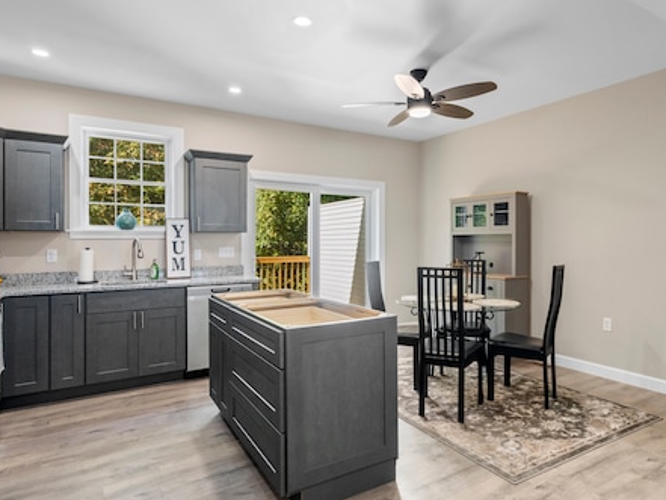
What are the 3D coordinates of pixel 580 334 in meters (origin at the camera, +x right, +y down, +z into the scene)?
(2.55, 0.86, 4.36)

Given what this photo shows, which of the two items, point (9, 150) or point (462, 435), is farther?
point (9, 150)

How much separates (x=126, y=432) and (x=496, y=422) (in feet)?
8.55

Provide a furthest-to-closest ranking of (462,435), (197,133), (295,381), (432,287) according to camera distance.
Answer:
(197,133) → (432,287) → (462,435) → (295,381)

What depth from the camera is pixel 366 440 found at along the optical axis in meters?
2.33

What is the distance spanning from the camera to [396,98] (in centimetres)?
460

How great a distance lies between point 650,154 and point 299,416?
3.79 m

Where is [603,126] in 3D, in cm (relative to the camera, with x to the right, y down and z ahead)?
(267, -122, 412)

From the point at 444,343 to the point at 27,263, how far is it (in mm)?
3790

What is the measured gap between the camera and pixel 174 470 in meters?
2.70

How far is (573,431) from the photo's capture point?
2938mm

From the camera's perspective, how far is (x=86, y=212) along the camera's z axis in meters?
4.56

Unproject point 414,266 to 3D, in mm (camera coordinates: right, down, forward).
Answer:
(1231, 241, 6504)

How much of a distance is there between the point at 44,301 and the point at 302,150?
10.3 feet

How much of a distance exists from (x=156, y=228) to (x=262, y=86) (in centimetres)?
184

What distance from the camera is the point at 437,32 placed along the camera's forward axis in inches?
121

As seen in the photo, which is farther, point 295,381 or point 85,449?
point 85,449

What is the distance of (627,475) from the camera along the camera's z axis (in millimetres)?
2391

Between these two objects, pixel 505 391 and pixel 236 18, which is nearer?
pixel 236 18

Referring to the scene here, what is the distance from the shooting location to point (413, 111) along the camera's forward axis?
3525 mm

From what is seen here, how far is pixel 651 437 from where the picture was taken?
9.30 ft

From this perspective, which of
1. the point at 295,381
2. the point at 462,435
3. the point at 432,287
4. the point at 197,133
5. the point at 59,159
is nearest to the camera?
the point at 295,381

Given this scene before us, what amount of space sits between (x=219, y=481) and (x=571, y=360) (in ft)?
11.9
